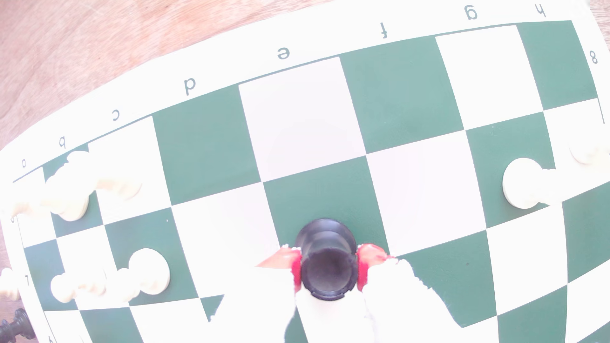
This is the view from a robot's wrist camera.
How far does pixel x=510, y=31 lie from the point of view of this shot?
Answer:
roughly 130 millimetres
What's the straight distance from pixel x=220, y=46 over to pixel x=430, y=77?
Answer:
roughly 79 millimetres
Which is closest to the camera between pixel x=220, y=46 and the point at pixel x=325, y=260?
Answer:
the point at pixel x=325, y=260
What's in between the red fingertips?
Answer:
A round black chess piece is between them.
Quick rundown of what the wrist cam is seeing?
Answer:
A green and white chessboard lies on a wooden surface, seen from above. Several white pieces stand toward the left and right sides, and a gripper with red tips is around a black piece near the middle. Letters are printed along the board's border.
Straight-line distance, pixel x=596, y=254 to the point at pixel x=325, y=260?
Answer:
roughly 125 millimetres
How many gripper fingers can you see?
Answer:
Two gripper fingers are visible.
